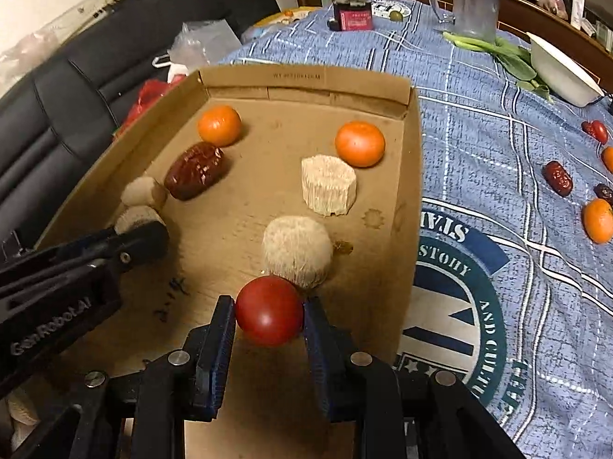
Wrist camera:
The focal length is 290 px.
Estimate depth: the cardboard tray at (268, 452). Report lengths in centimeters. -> The camera is 10.1 centimeters from the cardboard tray at (268, 452).
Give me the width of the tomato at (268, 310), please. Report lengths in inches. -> Close to 1.1 inches.
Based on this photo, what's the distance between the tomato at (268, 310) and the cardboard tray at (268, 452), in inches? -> Straight line: 2.8 inches.
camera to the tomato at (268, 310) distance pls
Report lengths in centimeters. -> 10.7 centimeters.
